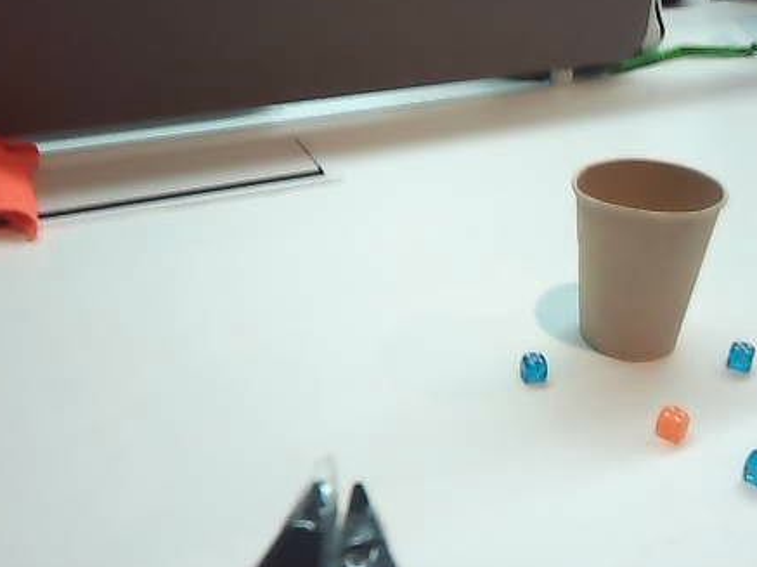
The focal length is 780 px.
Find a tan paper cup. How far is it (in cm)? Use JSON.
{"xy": [648, 214], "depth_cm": 37.6}
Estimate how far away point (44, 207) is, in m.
0.589
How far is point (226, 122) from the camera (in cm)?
75.7
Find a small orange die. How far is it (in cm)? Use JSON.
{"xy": [671, 423], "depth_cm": 36.3}
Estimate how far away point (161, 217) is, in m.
0.574
